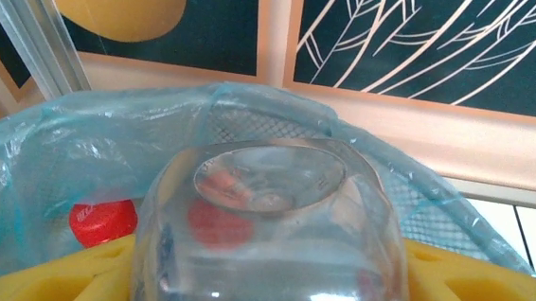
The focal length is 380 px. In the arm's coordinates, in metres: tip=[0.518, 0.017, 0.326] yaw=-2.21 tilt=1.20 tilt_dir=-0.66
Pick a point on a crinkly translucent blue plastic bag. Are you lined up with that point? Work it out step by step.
Crinkly translucent blue plastic bag: pixel (84, 146)
Spot straight below the gripper: (268, 253)
Error right in the image: about -0.075 m
Error up in the image: about 0.061 m
Image right, in the arm's axes = (cos(yaw), sin(yaw)) = (cos(-2.21), sin(-2.21)) = (-0.597, -0.803)
Image up, in the arm's axes = (-sin(yaw), cos(yaw)) = (0.803, -0.597)
Move = error right * image right + error up * image up = -0.075 * (-0.597, -0.803) + 0.061 * (0.803, -0.597) = (0.094, 0.024) m
New position = tip + move = (0.518, 0.017) + (0.094, 0.024) = (0.612, 0.041) m
Length of the move = sqrt(0.094^2 + 0.024^2) = 0.097 m
Lined up (within 0.02 m)? 0.097 >= 0.02, so no
